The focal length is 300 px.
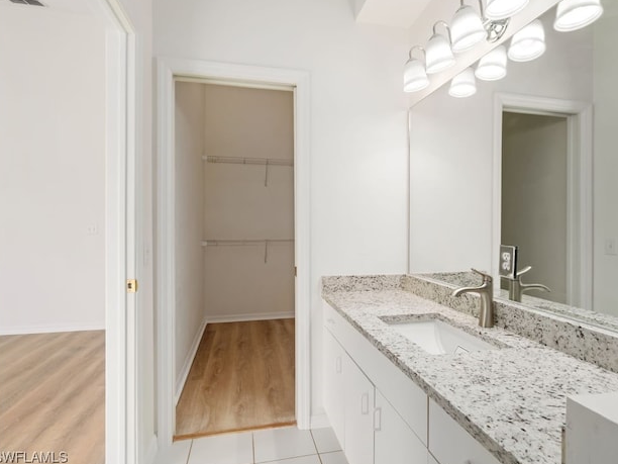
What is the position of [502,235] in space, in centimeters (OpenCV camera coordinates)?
(83, 1, 129)

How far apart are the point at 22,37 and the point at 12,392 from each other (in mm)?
3383

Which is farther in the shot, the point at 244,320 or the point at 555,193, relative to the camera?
the point at 244,320

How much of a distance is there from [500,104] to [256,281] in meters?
3.26

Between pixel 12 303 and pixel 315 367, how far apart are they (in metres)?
3.45

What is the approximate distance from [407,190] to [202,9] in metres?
1.58

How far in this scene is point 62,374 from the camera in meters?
2.39

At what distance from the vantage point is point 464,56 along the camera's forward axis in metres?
1.47

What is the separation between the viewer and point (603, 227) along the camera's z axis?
914 millimetres

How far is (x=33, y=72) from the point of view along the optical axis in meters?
3.16

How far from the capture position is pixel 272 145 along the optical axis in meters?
3.89

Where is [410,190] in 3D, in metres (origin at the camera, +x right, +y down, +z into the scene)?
(0.64, -0.26, 1.89)

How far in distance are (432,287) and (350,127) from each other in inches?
41.0

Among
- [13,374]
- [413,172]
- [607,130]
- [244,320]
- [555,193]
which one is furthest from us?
[244,320]

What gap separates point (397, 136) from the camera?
1.89m

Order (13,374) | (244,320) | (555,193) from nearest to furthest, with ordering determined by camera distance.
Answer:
(555,193), (13,374), (244,320)

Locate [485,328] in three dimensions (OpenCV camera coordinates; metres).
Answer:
(0.69, 0.38, 1.18)

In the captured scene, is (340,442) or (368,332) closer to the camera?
(368,332)

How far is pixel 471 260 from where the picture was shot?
147 cm

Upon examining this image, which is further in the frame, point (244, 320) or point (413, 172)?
point (244, 320)

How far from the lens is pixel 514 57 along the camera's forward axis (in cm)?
118

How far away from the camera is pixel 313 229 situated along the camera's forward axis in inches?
71.2

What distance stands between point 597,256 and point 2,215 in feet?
15.3
